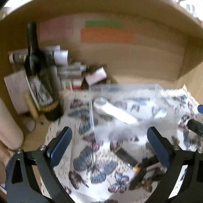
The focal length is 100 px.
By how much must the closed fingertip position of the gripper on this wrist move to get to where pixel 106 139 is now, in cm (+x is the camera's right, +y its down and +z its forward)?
(-0.1, 5.2, 7.7)

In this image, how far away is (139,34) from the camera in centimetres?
29.2

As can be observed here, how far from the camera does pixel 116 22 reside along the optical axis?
26.5 cm

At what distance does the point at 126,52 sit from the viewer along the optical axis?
34.4 cm

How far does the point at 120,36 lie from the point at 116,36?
0.045ft

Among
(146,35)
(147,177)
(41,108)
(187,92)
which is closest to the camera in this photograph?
(147,177)

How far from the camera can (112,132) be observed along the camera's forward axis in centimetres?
18.8

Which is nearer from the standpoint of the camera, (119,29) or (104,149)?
(104,149)

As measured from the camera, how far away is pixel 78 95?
0.32 m

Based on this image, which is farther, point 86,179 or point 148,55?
point 148,55

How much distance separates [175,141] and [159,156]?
22.3 cm

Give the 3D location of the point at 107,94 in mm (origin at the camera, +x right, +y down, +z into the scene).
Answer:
(19, -24, 337)

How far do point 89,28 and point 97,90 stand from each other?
23.8 centimetres

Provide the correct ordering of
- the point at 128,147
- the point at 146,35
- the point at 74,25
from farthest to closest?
the point at 146,35, the point at 74,25, the point at 128,147

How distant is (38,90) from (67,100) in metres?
0.13

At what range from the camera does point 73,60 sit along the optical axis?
34.4 centimetres

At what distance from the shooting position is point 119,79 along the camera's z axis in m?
0.42

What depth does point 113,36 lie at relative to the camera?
0.990ft

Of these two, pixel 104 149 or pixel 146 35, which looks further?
pixel 146 35

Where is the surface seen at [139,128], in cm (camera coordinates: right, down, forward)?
(8.5, 6.1, 19.7)

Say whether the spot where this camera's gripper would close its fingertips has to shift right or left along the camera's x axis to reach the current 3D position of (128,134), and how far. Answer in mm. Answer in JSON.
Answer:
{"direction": "right", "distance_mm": 51}

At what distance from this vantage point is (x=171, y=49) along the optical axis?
318mm

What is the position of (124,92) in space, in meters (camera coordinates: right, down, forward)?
(0.084, -0.032, 0.349)

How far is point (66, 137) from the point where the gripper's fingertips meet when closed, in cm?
6.1

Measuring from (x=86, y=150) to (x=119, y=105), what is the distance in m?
0.19

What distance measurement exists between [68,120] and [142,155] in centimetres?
22.3

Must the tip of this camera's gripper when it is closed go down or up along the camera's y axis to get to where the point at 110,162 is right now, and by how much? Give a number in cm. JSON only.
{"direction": "down", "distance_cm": 10.0}
